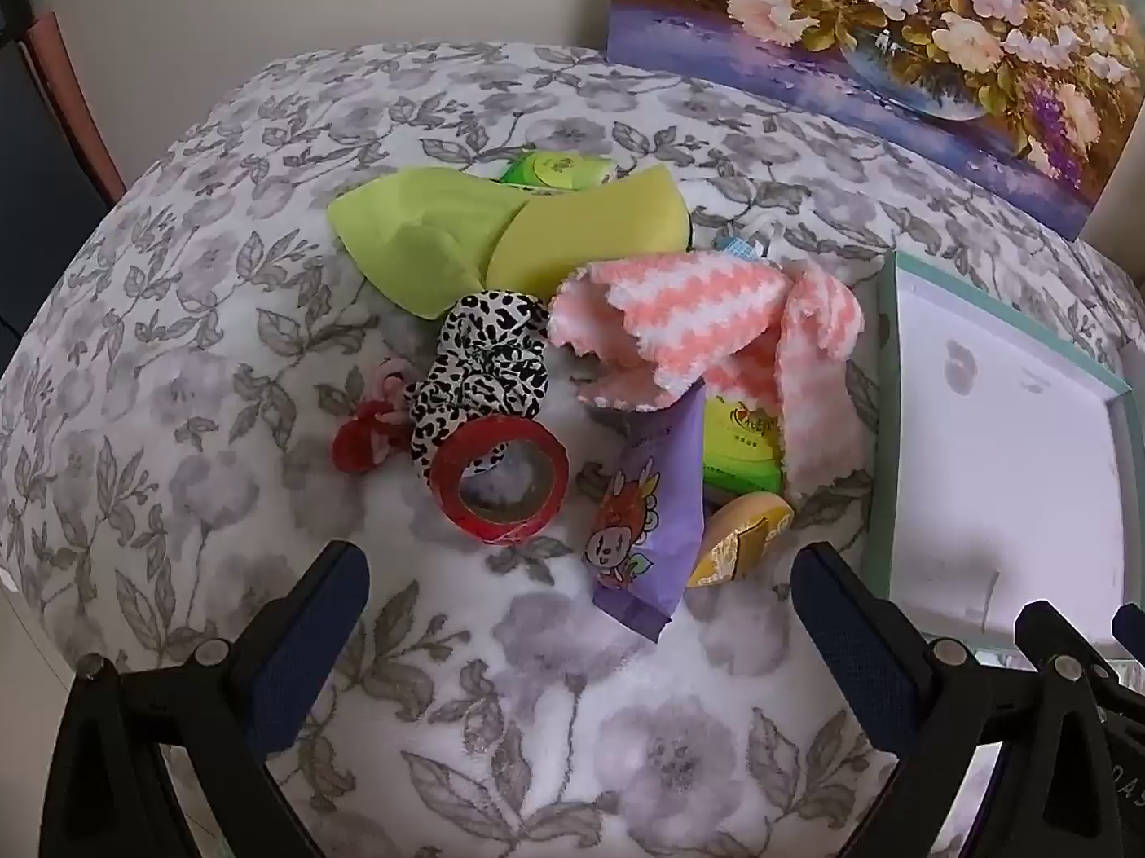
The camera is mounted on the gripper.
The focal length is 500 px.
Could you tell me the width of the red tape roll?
approx. 5.6 cm
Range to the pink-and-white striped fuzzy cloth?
approx. 20.1 cm
